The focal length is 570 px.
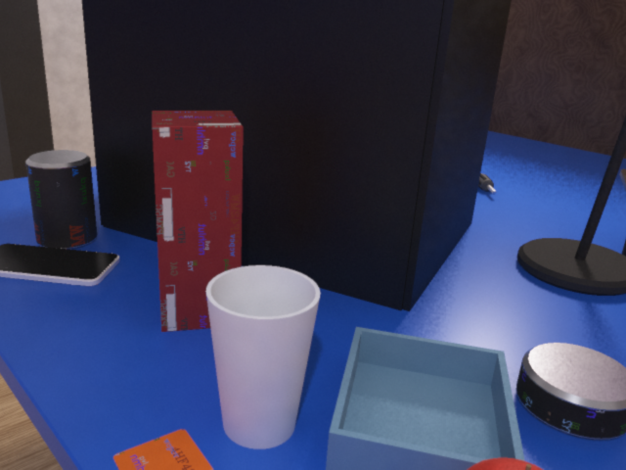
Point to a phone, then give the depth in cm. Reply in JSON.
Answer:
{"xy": [46, 264], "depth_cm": 63.1}

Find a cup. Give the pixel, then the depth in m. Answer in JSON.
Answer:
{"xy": [261, 350], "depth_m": 0.363}

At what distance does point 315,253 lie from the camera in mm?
629

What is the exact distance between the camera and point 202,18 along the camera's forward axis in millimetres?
597

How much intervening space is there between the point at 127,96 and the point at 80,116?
2.21 meters

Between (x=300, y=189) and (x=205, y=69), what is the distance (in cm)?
16.7

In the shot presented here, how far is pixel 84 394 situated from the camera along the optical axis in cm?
44.5

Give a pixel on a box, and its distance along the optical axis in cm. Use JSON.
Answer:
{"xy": [196, 209], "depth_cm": 49.8}

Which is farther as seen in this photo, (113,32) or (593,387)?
(113,32)

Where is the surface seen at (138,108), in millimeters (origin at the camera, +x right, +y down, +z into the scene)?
(-209, -152, 674)

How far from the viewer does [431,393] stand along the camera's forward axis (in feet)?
1.56

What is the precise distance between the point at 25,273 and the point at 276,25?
37.6 cm

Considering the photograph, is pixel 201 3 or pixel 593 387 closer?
pixel 593 387

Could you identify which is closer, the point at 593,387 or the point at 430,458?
the point at 430,458

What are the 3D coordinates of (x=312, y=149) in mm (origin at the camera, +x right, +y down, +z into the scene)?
(-1, -88, 590)

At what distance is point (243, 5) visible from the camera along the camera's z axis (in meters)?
0.57

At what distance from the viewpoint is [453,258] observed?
0.74m

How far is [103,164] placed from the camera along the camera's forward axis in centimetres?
72.9

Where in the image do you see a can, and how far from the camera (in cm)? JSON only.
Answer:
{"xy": [578, 391], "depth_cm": 43.9}

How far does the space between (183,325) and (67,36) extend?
2417mm

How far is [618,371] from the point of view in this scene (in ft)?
1.53
